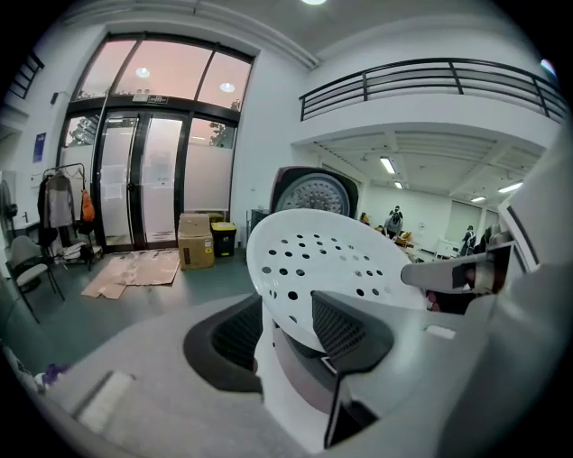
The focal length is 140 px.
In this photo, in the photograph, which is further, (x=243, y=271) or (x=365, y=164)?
(x=365, y=164)

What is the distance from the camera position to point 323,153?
348.5cm

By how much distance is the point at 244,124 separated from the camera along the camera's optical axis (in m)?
2.065

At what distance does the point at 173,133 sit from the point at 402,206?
777.4 cm

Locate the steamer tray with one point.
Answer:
[333,260]

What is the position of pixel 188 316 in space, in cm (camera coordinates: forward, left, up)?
(98.5, 92.3, -82.7)

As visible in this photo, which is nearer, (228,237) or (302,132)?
(228,237)

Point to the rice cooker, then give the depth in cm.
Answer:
(309,191), 33.4 cm

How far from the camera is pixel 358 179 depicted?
5.124 m

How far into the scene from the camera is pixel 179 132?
64.52 inches

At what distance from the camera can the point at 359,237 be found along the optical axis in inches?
6.72

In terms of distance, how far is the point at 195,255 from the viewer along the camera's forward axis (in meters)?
1.657

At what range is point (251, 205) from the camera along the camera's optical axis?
102.92 inches

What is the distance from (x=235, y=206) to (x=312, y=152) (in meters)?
2.400

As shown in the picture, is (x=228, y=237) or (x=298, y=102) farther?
(x=298, y=102)

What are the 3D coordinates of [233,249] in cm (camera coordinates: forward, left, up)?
(228.7, 93.6, -36.0)

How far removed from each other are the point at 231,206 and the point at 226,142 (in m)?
1.275

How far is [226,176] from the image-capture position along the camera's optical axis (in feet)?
7.976

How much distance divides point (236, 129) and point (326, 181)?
9.416ft
